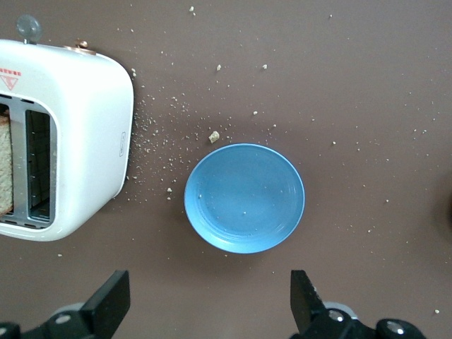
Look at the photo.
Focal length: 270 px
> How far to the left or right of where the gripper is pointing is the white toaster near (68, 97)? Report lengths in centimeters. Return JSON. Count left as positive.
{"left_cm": 15.0}
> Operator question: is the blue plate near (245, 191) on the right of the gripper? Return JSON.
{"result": true}
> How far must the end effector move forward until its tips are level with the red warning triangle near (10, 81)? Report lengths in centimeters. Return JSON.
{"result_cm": 11.1}
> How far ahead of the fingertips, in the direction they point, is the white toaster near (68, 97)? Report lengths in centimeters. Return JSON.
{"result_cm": 11.8}
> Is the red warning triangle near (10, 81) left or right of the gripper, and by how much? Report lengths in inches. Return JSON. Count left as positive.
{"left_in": 7.9}
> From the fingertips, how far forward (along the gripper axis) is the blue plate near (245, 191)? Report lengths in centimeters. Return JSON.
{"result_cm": 29.9}
